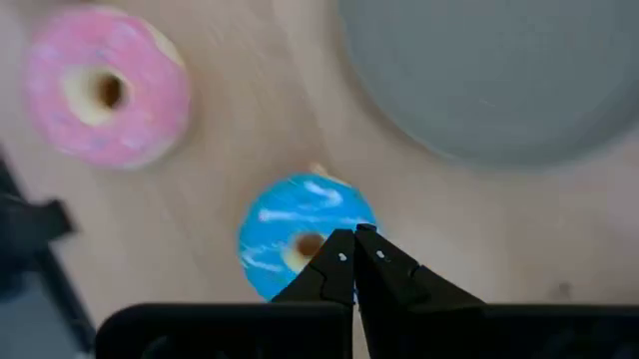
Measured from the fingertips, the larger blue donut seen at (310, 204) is 2.8 in away.
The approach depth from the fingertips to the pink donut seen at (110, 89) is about 3.6 in.
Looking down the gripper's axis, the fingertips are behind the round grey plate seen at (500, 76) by 3.7 in.
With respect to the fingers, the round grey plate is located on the right.
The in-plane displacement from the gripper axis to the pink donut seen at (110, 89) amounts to 5.1 in to the left and 1.6 in up.
